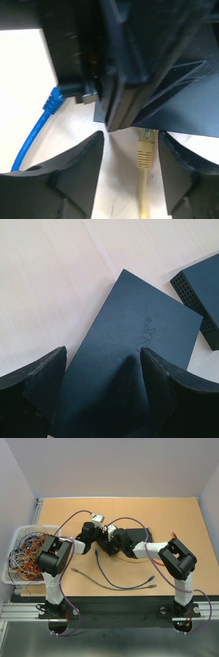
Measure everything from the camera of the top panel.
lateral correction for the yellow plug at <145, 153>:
right
